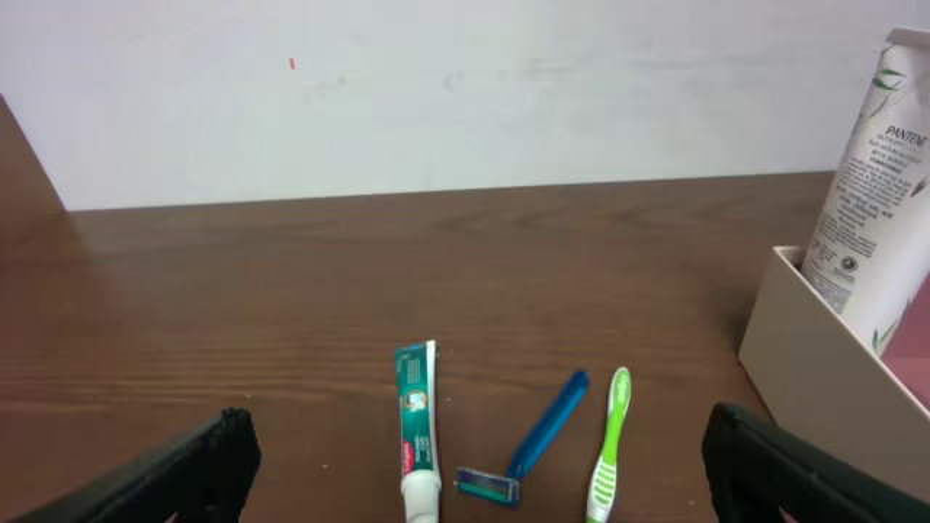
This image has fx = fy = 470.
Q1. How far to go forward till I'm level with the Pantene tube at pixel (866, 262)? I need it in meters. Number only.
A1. 0.137

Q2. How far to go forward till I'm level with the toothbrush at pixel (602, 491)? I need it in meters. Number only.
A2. 0.100

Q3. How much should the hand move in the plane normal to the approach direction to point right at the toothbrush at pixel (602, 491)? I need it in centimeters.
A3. 7.2 to the right, 14.7 down

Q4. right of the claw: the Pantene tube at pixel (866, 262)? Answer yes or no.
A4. yes

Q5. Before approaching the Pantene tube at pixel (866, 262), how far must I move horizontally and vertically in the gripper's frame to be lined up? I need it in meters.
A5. 0.197 to the right, 0.029 down

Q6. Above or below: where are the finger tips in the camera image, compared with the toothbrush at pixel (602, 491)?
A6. above

